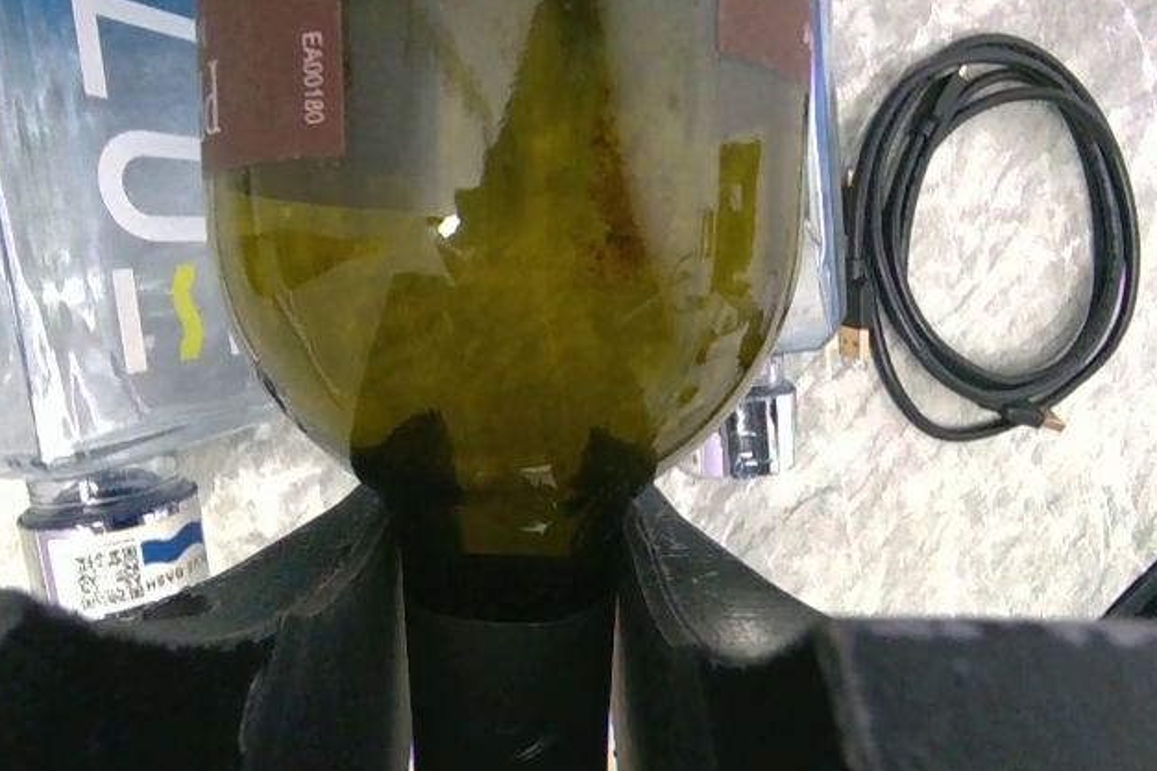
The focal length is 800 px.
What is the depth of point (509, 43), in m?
0.072
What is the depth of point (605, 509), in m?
0.098
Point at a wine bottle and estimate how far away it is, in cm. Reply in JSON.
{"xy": [507, 97], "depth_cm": 7.3}
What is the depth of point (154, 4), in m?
0.146
